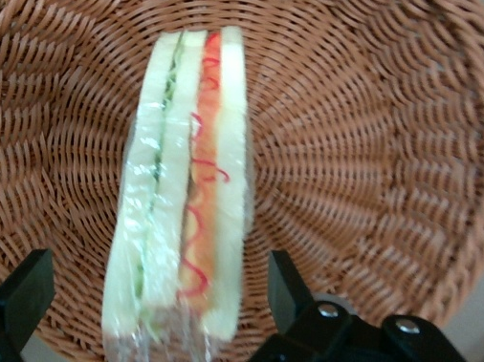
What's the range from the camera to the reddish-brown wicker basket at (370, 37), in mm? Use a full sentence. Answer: Judging by eye, the reddish-brown wicker basket is 210 mm from the camera.
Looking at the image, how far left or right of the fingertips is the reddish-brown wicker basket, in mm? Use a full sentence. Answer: The side offset from the fingertips to the reddish-brown wicker basket works out to 115 mm to the right.
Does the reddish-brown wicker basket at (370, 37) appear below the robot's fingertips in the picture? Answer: No.
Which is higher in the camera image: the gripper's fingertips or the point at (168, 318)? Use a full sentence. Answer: The gripper's fingertips are higher in the camera image.
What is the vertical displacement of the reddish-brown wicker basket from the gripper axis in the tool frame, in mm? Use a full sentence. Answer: The up/down offset of the reddish-brown wicker basket from the tool axis, in the gripper frame, is 100 mm up.
